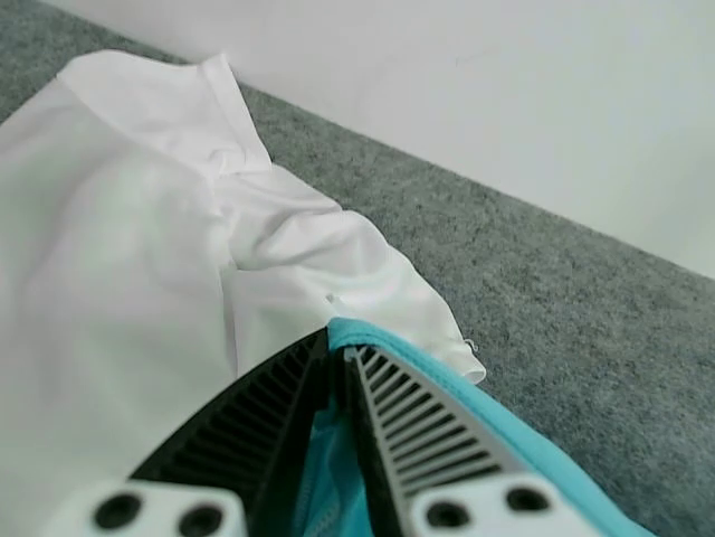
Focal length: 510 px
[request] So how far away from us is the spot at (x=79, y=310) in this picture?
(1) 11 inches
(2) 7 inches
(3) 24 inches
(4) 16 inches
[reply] (2)
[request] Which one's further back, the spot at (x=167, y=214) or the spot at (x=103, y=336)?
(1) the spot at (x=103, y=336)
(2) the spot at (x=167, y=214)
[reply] (2)
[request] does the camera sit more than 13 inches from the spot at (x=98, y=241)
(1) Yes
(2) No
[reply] (2)
